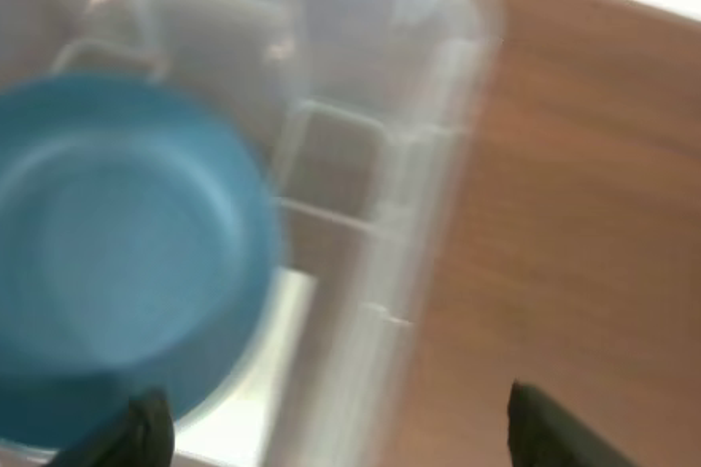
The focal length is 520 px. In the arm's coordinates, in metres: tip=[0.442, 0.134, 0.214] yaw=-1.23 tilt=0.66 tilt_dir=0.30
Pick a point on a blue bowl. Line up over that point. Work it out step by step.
Blue bowl: at (70, 286)
Spot straight below the gripper: (317, 368)
Offset right in the picture ≈ -0.148 m
Offset up in the picture ≈ 0.046 m
Picture right, in the arm's axes = (cos(yaw), sin(yaw)) = (cos(-1.23), sin(-1.23)) = (0.334, -0.942)
Picture up, in the arm's axes = (-sin(yaw), cos(yaw)) = (0.942, 0.334)
Move = offset right × picture right + offset up × picture up = -0.148 × (0.334, -0.942) + 0.046 × (0.942, 0.334) = (-0.006, 0.155) m
Target = tip + move = (0.442, 0.134) + (-0.006, 0.155) = (0.436, 0.289) m
Length of the move = √((-0.006)² + 0.155²) = 0.155 m
Already lined up (within 0.02 m)? 0.155 ≥ 0.02, so no
